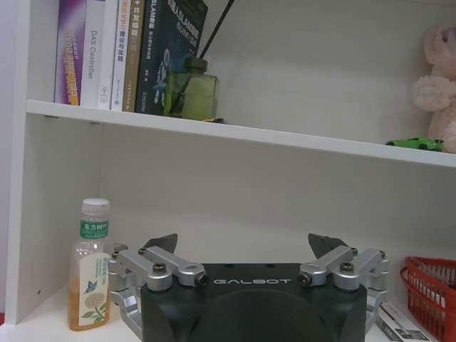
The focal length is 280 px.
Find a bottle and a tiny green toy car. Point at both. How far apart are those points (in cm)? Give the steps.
Bottle: pixel (89, 301), depth ≈ 43.6 cm
Tiny green toy car: pixel (422, 142), depth ≈ 44.3 cm
Difference across the image ≈ 58.2 cm
Depth difference = 44.3 − 43.6 = 0.7 cm
Straight-line distance = √(difference across the image² + depth difference²) = √(58.2² + 0.7²) = 58.2 cm
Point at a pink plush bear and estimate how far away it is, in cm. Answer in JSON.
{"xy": [434, 90], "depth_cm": 51.1}
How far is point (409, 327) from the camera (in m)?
0.52
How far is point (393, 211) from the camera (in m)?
0.65
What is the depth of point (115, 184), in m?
0.65
